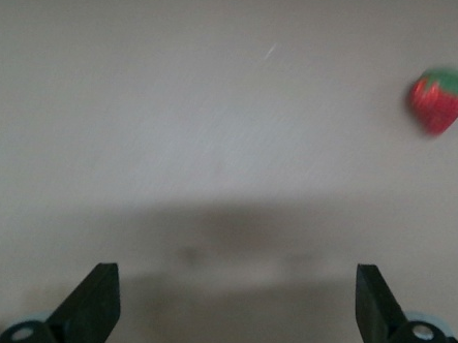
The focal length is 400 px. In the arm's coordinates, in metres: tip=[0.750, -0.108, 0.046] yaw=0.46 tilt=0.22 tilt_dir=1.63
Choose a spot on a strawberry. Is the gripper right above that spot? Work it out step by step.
Strawberry: pixel (440, 93)
Where the gripper would land: (236, 247)
Gap right in the picture ≈ 0.116 m
Gap up in the picture ≈ 0.082 m
Picture right, in the arm's axes = (cos(yaw), sin(yaw)) = (cos(0.46), sin(0.46)) = (0.896, 0.444)
Picture up, in the arm's axes = (-sin(yaw), cos(yaw)) = (-0.444, 0.896)
Move = gap right * picture right + gap up * picture up = 0.116 * (0.896, 0.444) + 0.082 * (-0.444, 0.896) = (0.068, 0.125) m
Goal = tip + move = (0.750, -0.108) + (0.068, 0.125) = (0.818, 0.017) m
Length of the move = sqrt(0.068^2 + 0.125^2) = 0.142 m
Lined up (within 0.02 m)? 0.142 >= 0.02, so no
